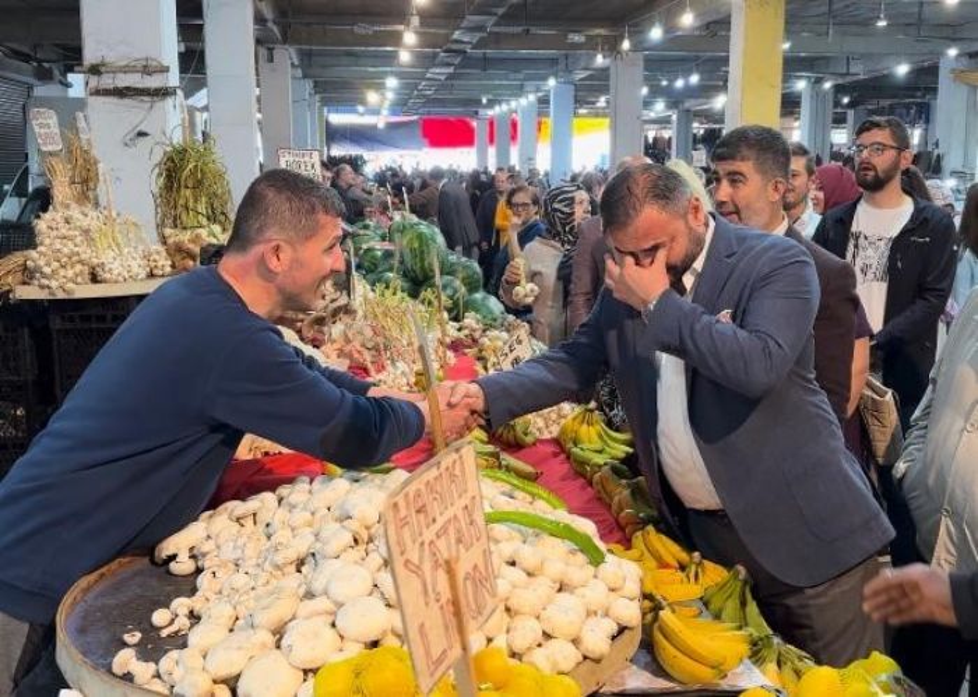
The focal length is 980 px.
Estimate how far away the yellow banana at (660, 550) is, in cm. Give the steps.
Edge pixels: (646, 526), (678, 568)
Actual size ≈ 14.0 cm
Size in the image = √((678 − 646)² + (568 − 526)²) = 53 px
Depth = focal length × actual size ÷ size in the image = 980 × 14.0 ÷ 53 = 258.9 cm
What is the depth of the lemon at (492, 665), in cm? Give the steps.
Edge pixels: (492, 646), (492, 689)
Actual size ≈ 7.2 cm
Size in the image = 689 − 646 = 43 px
Depth = focal length × actual size ÷ size in the image = 980 × 7.2 ÷ 43 = 164.1 cm
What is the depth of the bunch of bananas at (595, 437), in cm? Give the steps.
Edge pixels: (571, 413), (620, 462)
Actual size ≈ 26.5 cm
Size in the image = √((620 − 571)² + (462 − 413)²) = 69 px
Depth = focal length × actual size ÷ size in the image = 980 × 26.5 ÷ 69 = 376.4 cm
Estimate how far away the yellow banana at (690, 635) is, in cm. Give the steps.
Edge pixels: (666, 607), (723, 671)
Actual size ≈ 16.9 cm
Size in the image = √((723 − 666)² + (671 − 607)²) = 86 px
Depth = focal length × actual size ÷ size in the image = 980 × 16.9 ÷ 86 = 192.6 cm
